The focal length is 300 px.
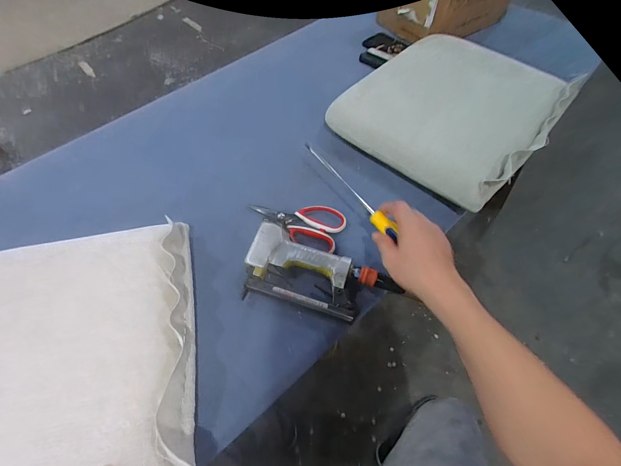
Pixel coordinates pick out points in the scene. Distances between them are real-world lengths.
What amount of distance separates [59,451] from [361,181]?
58.9 cm

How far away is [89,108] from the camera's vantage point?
201.7 cm

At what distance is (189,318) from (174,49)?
2659 mm

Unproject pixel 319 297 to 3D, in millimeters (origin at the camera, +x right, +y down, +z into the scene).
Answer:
(15, 103, 479)

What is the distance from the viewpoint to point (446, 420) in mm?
513

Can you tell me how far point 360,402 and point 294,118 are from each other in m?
0.92

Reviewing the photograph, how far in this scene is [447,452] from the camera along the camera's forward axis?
0.47 metres

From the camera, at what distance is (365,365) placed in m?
1.07

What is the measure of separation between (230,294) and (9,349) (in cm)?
28.9

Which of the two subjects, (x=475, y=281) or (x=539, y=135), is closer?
(x=539, y=135)

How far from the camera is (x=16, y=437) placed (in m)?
0.34

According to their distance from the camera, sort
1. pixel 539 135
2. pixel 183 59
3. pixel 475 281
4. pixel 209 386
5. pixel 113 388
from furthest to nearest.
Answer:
pixel 183 59 > pixel 475 281 > pixel 539 135 > pixel 209 386 > pixel 113 388

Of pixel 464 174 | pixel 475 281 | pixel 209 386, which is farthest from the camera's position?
pixel 475 281

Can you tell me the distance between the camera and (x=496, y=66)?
2.177 feet

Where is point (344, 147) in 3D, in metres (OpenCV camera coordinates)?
(0.073, -0.185, 0.656)

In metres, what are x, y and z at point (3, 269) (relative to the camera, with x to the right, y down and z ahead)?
(-0.462, 0.055, 0.454)

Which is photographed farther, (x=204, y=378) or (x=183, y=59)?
(x=183, y=59)

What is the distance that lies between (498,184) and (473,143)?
0.276 ft

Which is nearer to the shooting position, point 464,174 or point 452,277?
point 452,277

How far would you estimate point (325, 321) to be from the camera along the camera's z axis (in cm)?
46.8

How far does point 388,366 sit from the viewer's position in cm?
108.1

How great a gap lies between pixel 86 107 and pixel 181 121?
73.39 inches

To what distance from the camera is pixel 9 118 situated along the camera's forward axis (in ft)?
6.53
